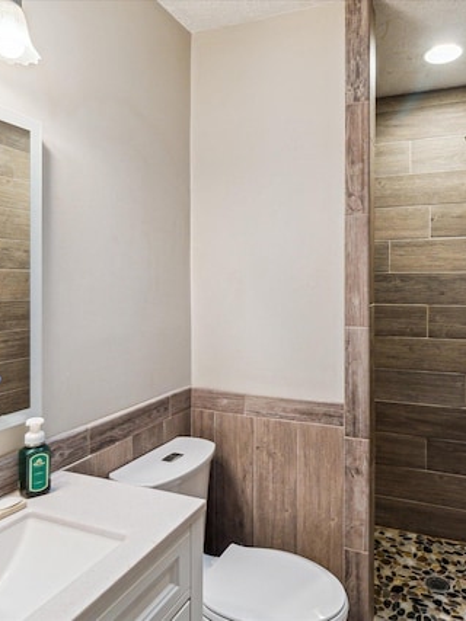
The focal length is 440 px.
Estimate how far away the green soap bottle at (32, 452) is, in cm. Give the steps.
Endpoints: (34, 416), (34, 497)
Actual span ≈ 20.9 cm
Span in pixels = 497 − 416 = 81 px
Distance from the camera = focal length × actual span / span in pixels = 440 × 20.9 / 81 = 113.5 cm
